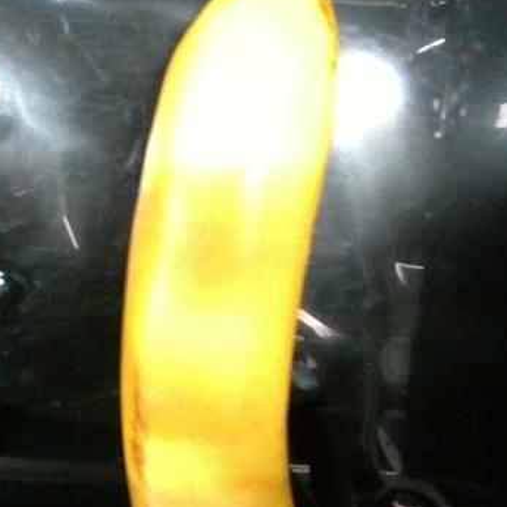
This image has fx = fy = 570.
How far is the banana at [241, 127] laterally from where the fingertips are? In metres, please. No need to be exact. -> 0.02 metres right
